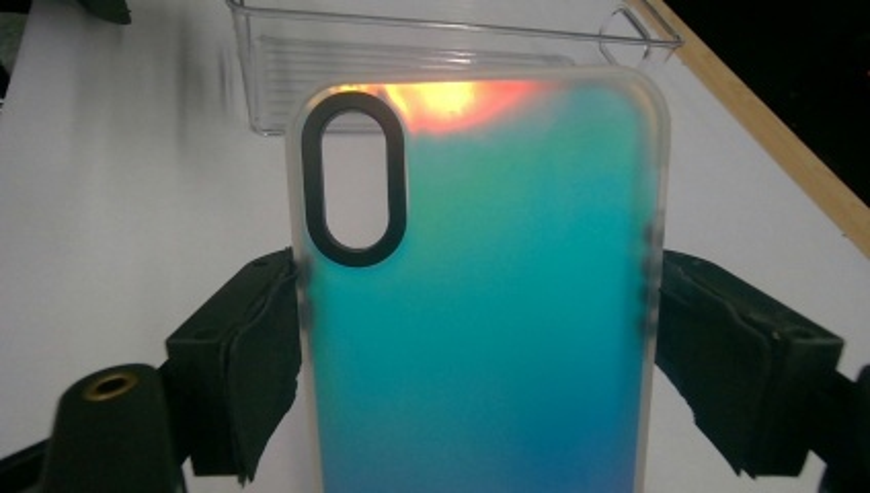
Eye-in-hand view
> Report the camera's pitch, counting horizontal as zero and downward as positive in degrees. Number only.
54
